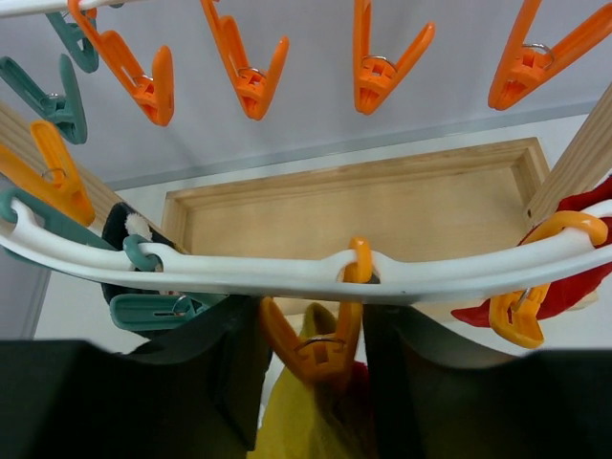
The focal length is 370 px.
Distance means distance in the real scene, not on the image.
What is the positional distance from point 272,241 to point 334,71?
0.877ft

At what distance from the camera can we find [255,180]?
1.915 feet

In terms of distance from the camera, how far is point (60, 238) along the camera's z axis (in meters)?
0.119

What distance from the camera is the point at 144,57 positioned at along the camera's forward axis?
1.618ft

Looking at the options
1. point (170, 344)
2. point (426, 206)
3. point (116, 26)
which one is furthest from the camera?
point (426, 206)

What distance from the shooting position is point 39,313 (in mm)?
624

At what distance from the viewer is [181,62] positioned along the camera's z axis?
504 mm

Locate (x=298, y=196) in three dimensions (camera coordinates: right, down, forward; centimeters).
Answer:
(-2.0, -5.5, 61.0)

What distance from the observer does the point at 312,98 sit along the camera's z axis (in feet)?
1.885

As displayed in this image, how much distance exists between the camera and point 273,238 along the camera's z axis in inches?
23.11

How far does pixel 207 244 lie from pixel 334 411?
518 mm

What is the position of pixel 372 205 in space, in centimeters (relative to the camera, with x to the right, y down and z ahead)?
(9.5, -3.9, 58.0)

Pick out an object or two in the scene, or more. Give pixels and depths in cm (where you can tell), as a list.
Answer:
- orange peg (319, 351): 12.1 cm
- hanger (229, 270)
- mustard sock (292, 425)

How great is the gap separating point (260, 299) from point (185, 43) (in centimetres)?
47.2

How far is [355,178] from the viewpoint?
0.574 meters

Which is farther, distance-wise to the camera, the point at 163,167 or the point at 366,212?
the point at 163,167

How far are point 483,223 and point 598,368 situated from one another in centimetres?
54.8

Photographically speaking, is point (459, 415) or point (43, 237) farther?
point (43, 237)
